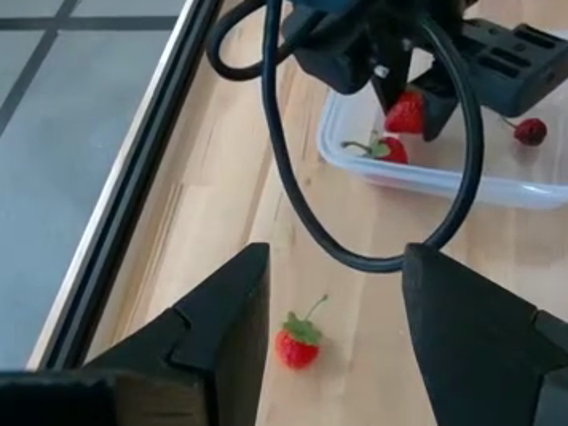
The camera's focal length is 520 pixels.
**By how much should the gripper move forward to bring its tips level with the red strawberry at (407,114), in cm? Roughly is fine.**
25

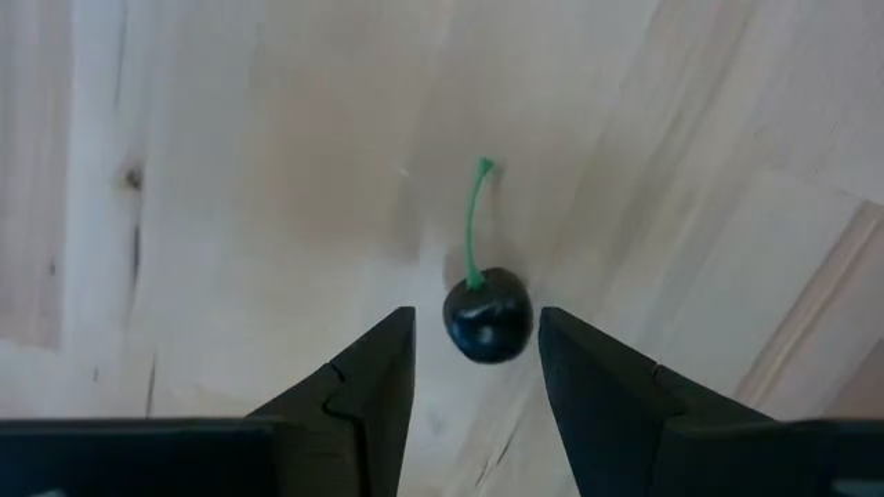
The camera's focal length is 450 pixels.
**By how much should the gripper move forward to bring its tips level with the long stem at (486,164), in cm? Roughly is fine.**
2

